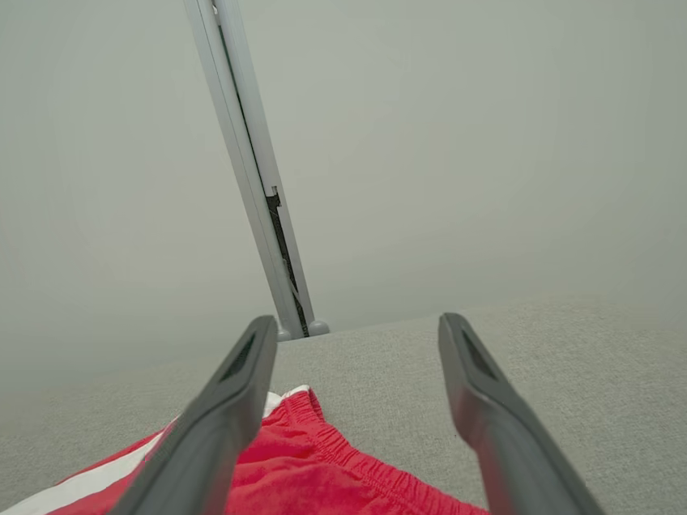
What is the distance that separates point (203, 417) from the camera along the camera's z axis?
7.2cm

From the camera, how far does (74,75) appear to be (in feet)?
2.000

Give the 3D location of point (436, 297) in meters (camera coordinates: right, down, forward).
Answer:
(0.175, 0.076, 0.745)

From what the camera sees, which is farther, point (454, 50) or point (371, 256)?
point (371, 256)

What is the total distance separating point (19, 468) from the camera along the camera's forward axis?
1.025 ft

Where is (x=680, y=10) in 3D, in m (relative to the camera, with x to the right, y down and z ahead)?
(0.501, -0.370, 0.591)

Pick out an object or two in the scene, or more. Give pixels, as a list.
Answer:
- waistband [360,470]

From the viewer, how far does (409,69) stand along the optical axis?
62.6 centimetres

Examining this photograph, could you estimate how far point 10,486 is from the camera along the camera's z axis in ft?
0.964

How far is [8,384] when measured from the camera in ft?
2.473

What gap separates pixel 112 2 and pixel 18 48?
0.513 ft

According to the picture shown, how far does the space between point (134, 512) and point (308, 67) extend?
2.156 ft

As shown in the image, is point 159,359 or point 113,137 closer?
point 113,137

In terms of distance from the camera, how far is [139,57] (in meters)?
0.609

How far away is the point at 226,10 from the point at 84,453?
59.3 cm

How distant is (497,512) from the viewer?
2.52 inches

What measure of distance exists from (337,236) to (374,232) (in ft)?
0.216

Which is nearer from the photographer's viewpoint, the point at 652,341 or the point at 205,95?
the point at 652,341
